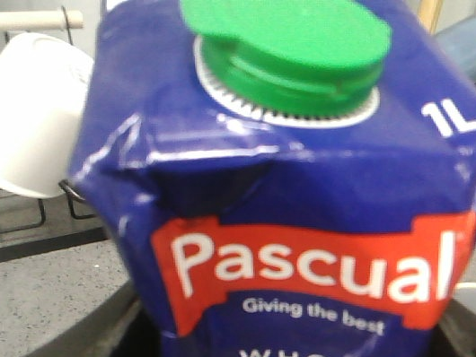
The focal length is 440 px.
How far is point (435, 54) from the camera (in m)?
0.08
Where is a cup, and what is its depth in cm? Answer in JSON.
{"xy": [38, 78], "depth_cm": 28.0}
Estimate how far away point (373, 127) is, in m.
0.06
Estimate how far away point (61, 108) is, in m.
0.28
